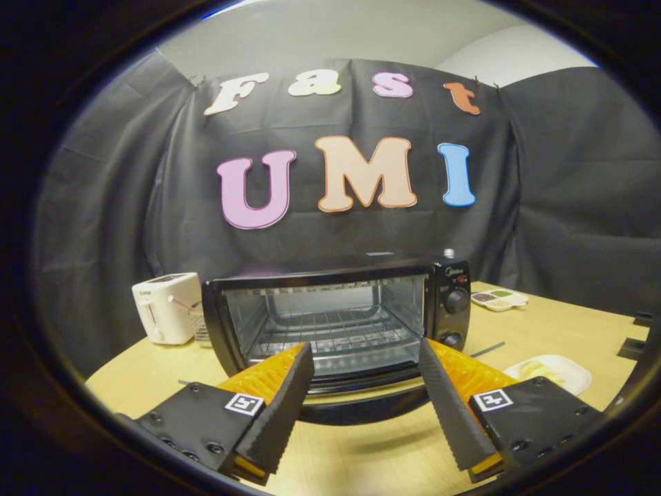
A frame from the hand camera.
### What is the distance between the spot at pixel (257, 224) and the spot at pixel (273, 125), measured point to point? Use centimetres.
45.8 cm.

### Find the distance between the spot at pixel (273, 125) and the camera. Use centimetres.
75.0 cm.

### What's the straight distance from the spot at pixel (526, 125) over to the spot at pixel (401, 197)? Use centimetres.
87.2 cm.

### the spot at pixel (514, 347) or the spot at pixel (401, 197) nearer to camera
The spot at pixel (514, 347).

